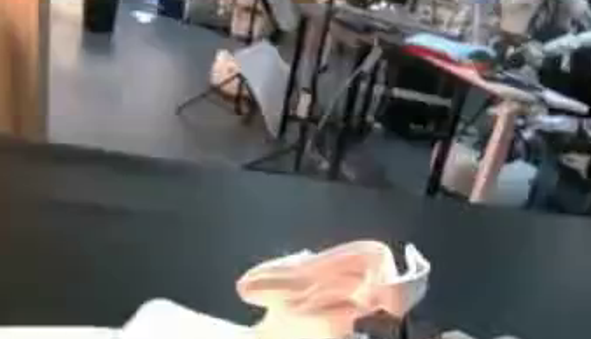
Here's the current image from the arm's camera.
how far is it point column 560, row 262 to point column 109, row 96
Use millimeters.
Around 3368 millimeters
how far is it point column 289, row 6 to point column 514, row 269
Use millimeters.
Around 3738 millimeters
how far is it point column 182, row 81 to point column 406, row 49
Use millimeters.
Around 2452 millimeters
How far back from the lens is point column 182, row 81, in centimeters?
Around 423.8 centimeters
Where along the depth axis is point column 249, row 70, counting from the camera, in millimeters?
Around 3406 millimeters
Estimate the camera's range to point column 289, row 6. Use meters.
Around 4.052 meters
